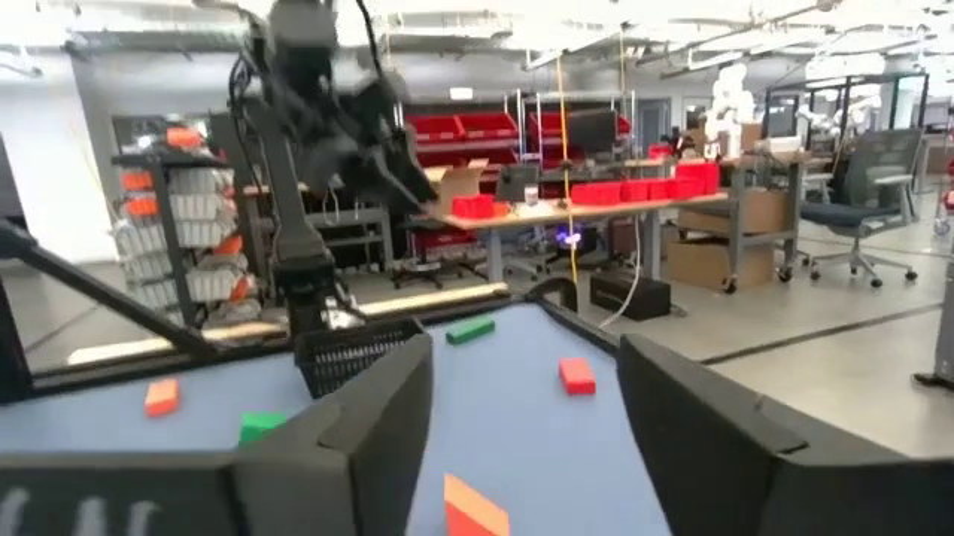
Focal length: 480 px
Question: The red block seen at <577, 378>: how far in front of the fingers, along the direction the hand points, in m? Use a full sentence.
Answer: The approach-axis offset between the TCP and the red block seen at <577, 378> is 0.342 m.

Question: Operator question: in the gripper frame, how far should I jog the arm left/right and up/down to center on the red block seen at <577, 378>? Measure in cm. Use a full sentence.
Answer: The alignment correction needed for the red block seen at <577, 378> in the tool frame is 9.3 cm to the right and 23.1 cm down.

